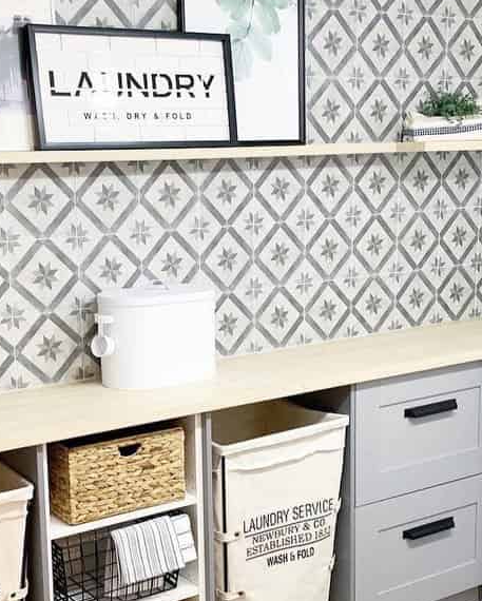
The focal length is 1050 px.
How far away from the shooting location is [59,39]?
2.71 meters

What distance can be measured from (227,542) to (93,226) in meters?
0.92

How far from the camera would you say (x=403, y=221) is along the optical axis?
3.53m

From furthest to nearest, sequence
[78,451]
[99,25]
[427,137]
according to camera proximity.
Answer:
[427,137] > [99,25] > [78,451]

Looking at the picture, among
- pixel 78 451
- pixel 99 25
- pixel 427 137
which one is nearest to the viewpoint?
pixel 78 451

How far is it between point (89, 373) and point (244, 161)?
0.79 m

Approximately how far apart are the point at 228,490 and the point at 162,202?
845 millimetres

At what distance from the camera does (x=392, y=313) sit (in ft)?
11.6

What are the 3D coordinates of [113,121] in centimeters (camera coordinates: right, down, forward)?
(-34, -47, 280)

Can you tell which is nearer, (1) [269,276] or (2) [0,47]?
(2) [0,47]

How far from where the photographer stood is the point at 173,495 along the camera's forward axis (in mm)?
2569

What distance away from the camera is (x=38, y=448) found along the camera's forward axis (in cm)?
232

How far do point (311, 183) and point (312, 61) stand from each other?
1.19 feet

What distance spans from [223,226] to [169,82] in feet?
1.48

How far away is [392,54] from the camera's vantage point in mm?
3425

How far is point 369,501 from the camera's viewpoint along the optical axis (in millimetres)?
2949

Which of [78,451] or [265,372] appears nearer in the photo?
[78,451]

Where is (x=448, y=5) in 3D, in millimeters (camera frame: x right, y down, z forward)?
(674, -958, 3556)

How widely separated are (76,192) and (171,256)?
1.15 ft

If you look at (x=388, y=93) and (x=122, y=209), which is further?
(x=388, y=93)

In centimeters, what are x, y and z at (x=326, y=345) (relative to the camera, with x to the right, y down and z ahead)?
(27, 14, 332)

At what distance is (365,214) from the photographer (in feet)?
11.2

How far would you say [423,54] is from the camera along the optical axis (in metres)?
3.51
